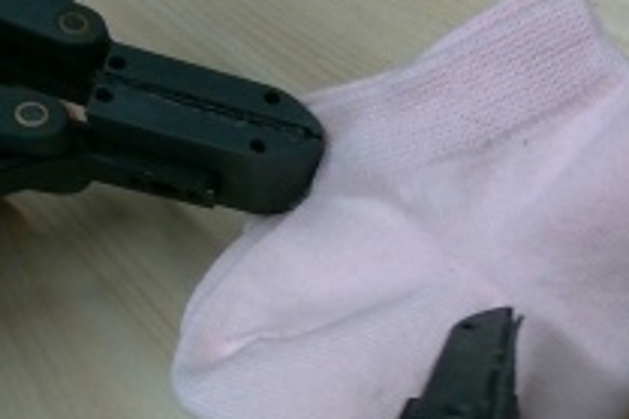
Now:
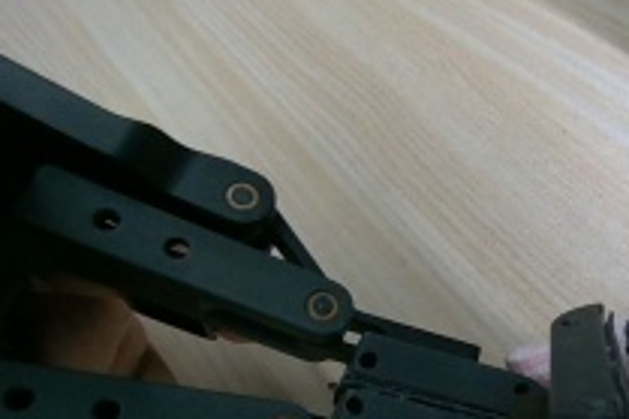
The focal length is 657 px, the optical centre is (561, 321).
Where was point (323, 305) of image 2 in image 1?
[73, 22]
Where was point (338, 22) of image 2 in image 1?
out of view
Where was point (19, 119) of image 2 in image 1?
out of view
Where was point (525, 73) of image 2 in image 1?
out of view
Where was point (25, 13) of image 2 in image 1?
out of view
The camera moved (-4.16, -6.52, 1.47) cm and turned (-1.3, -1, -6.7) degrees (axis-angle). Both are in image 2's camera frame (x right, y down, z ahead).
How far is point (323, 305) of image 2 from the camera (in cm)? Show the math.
Match in image 1: (73, 22)
Lens distortion: small
With the camera's turn undone = (73, 22) rotated by (1.3, 1, 6.7) degrees = (124, -47)
Parallax in y = -47 − 305 = -352 px
Pixels from centre = -47 − 321 = -368 px
Depth = (focal length × move down − pixels from centre × move ahead) / parallax = (657 × (-6.52) − (-368) × 1.47) / (-352) = (-4283.64 − (-540.96)) / (-352) = -3742.68 / (-352) = 10.6 cm
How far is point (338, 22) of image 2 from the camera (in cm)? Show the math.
Match in image 1: out of view, so can't triangulate
Estimated depth ≈ 20.6 cm
